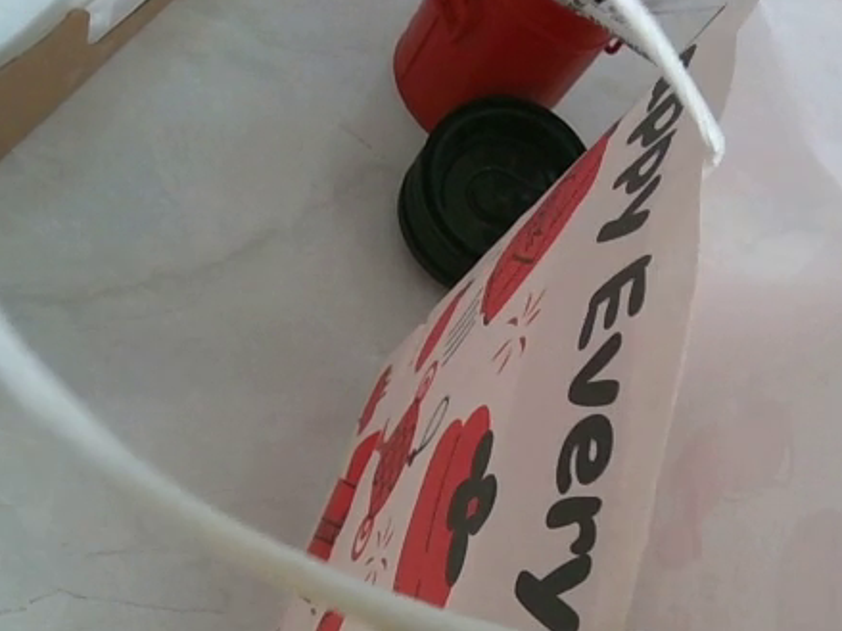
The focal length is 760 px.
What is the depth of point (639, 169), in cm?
14.5
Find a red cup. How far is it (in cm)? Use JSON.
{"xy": [486, 33], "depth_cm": 34.9}
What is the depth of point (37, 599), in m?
0.28
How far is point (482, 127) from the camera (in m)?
0.37
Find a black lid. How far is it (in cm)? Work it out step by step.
Location: (490, 160)
Opposite edges: (408, 244), (540, 108)
Size in pixels = √((540 − 408)² + (244 − 108)²) = 190 px
True size ≈ 9.3 cm
Distance from the camera = focal length × true size ÷ size in pixels = 760 × 9.3 ÷ 190 = 37.2 cm
